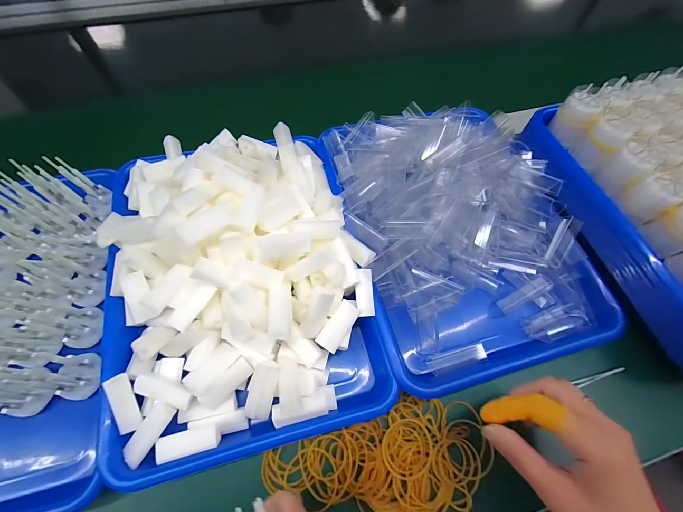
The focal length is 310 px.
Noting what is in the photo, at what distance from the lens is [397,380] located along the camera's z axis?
10.89 inches

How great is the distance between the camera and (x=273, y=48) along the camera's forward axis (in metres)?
1.44

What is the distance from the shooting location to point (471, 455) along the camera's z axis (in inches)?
10.81

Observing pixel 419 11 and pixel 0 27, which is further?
pixel 419 11

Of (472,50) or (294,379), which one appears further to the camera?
(472,50)

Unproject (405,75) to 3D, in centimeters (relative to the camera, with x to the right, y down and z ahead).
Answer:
(35.7, -100.7, 172.3)

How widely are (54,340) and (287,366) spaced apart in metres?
0.22

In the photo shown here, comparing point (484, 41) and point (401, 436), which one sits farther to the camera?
point (484, 41)

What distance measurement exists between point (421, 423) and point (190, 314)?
0.742 feet

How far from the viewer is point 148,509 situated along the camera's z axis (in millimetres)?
679

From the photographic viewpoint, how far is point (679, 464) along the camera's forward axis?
3.370 feet

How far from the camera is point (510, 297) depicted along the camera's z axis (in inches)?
13.03

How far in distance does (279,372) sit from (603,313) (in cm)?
32.7

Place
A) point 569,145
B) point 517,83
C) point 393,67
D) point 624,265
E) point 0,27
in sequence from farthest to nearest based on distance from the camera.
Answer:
point 393,67, point 517,83, point 0,27, point 569,145, point 624,265

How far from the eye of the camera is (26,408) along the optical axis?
26.4 cm

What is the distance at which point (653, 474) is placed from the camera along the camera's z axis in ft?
3.55

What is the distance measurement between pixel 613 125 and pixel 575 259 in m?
0.15

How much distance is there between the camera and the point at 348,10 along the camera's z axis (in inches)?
63.93

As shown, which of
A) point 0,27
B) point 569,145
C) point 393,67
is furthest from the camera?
point 393,67

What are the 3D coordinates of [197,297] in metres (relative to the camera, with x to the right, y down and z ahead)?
(-0.125, 0.036, 0.268)

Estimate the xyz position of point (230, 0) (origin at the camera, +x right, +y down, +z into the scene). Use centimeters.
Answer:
(-22.4, -51.7, 62.6)

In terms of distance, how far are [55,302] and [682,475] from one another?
1738 millimetres

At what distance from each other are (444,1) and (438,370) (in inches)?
80.50
